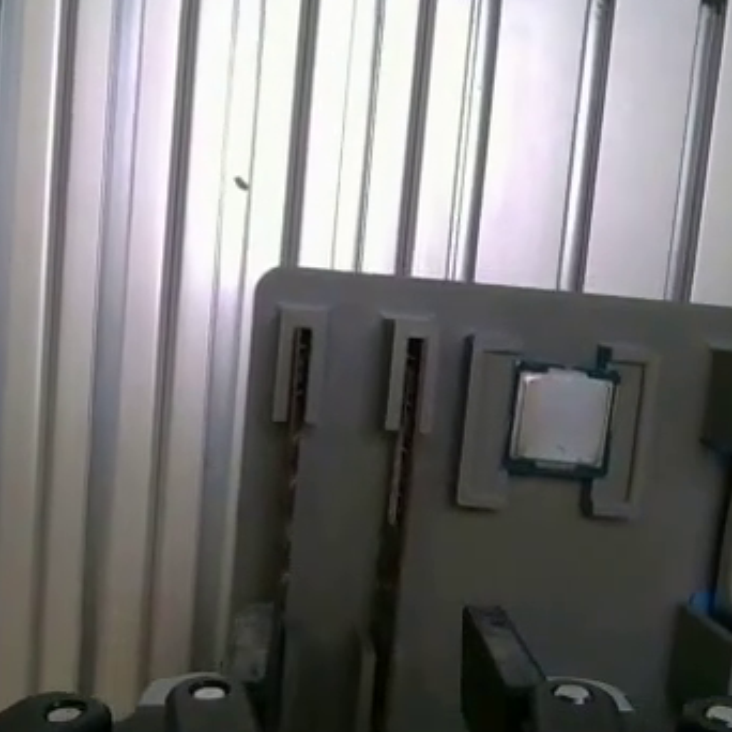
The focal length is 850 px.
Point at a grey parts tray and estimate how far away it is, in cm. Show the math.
Position in the image: (371, 536)
Opposite edges: (239, 509), (715, 547)
Span in pixels = sqrt((715 - 239)^2 + (547 - 509)^2) = 478 px
True span: about 17.0 cm
Distance from the camera = focal length * true span / span in pixels = 850 * 17.0 / 478 = 30.2 cm
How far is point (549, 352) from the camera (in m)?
0.289
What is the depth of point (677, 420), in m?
0.295
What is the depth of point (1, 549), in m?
0.300
